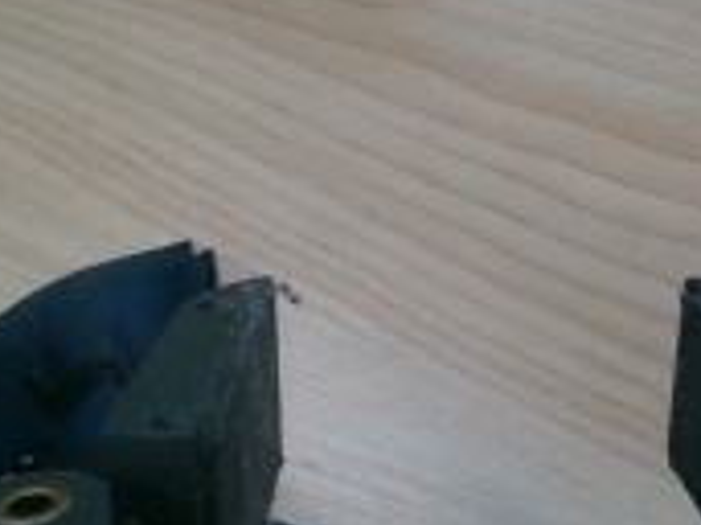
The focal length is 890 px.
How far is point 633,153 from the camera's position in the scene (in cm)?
17.9

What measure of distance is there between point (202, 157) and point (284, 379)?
0.063 m

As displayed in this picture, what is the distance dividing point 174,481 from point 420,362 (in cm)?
8.9

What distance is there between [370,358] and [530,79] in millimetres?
79

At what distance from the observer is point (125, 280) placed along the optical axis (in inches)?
6.30

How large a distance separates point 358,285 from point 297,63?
0.071 meters

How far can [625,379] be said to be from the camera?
147 millimetres

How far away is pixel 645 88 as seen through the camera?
19.0 centimetres

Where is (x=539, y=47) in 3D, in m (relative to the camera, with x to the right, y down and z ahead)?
(0.044, -0.049, 0.205)

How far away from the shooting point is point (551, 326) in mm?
156

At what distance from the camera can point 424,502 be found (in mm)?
140

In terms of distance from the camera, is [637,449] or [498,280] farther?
[498,280]

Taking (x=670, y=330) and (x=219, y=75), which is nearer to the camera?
(x=670, y=330)

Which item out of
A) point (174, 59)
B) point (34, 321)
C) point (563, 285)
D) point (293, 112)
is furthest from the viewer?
point (174, 59)

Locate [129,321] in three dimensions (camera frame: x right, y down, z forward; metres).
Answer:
(-0.037, 0.010, 0.153)

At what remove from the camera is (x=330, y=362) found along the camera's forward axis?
0.524 feet

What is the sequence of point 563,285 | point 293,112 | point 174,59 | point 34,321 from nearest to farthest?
point 34,321 < point 563,285 < point 293,112 < point 174,59

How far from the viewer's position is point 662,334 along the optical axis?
0.151 metres

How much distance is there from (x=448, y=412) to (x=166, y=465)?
0.276ft

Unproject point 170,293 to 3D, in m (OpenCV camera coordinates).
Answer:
(-0.032, 0.006, 0.164)

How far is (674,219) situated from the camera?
16.6cm

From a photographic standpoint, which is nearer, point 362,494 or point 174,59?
point 362,494
